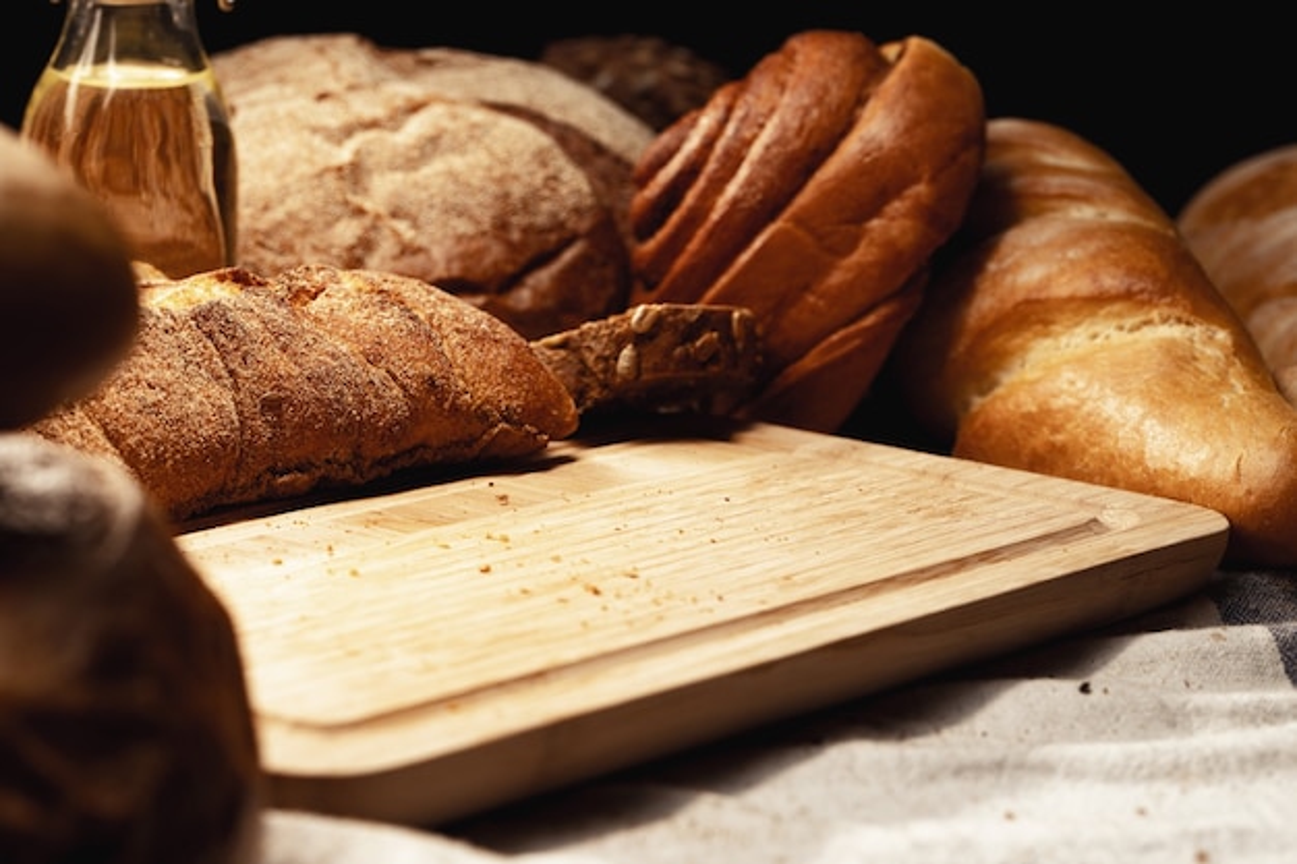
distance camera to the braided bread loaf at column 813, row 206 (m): 1.108
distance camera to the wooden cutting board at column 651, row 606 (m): 0.798
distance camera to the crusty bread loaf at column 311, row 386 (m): 0.927
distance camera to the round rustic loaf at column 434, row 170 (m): 1.151
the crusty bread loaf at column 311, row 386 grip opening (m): 0.087
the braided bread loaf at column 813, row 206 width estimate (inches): 5.4
